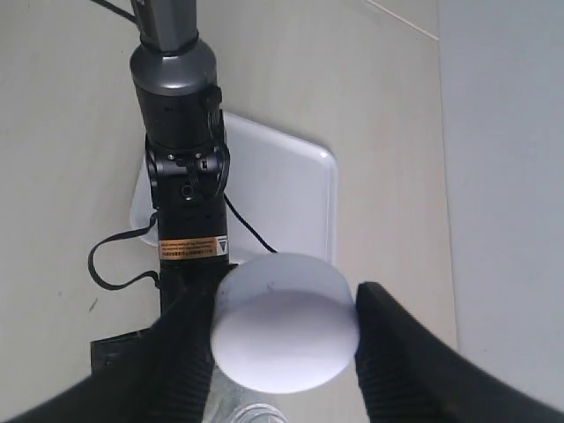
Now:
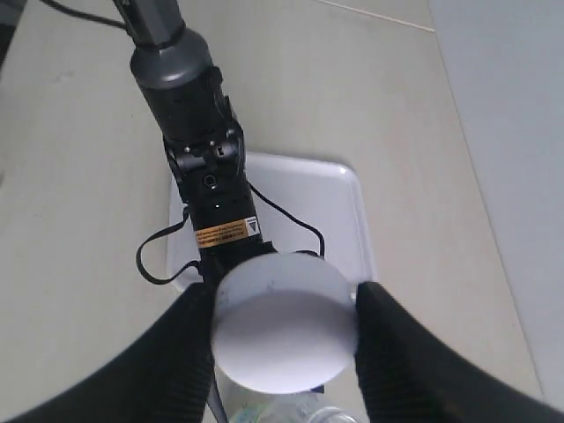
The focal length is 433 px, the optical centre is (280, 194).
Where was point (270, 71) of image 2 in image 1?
[272, 38]
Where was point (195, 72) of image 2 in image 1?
moved
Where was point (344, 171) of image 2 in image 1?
[324, 155]
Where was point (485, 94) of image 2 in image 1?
[472, 112]
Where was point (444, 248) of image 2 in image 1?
[402, 250]
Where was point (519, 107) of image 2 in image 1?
[502, 131]
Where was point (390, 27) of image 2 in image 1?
[397, 25]
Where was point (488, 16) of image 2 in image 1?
[493, 36]
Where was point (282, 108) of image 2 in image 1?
[276, 79]
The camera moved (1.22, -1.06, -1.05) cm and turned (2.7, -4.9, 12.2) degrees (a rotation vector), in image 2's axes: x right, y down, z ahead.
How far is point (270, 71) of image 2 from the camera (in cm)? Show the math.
Same point in image 1: (272, 38)
Lens distortion: small
Without the rotation = (272, 38) rotated by (-2.7, 4.9, -12.2) degrees = (278, 62)
Disparity in y = 62 − 71 = -9 px, too small to triangulate
Depth by eye ≈ 68.5 cm
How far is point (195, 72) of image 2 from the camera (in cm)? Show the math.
Same point in image 1: it moved, so can't triangulate
Depth by eye ≈ 30.1 cm
